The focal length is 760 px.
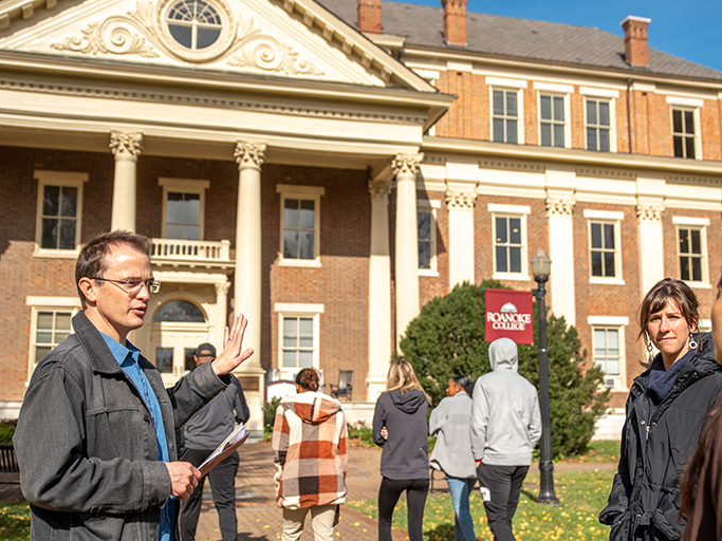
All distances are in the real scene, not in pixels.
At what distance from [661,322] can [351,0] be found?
30.2 m

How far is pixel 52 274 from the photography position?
79.5 ft

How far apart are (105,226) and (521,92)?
1623 centimetres

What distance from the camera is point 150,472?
3.02m

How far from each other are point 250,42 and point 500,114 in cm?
1059

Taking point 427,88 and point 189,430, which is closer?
point 189,430

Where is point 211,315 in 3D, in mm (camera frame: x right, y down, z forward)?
(-4695, 1415, 24158)

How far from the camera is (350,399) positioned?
24382 mm

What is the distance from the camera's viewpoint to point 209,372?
3694 mm

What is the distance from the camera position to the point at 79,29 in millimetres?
22061

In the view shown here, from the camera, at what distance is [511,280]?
2782 cm

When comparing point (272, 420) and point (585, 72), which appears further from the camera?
point (585, 72)

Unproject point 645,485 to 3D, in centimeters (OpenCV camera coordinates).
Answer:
(139, 105, 372)

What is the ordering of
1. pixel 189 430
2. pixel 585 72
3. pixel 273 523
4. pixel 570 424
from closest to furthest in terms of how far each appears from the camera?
1. pixel 189 430
2. pixel 273 523
3. pixel 570 424
4. pixel 585 72

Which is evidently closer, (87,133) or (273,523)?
(273,523)

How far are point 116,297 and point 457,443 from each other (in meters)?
5.69

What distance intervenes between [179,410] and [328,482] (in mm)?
3530

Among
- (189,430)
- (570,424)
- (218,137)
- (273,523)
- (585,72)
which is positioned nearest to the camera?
(189,430)

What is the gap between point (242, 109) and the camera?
23002 millimetres

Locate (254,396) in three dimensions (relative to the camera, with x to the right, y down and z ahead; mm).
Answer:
(-3059, 3621, 21964)

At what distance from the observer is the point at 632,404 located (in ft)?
13.3

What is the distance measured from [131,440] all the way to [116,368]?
0.98ft

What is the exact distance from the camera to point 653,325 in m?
4.13
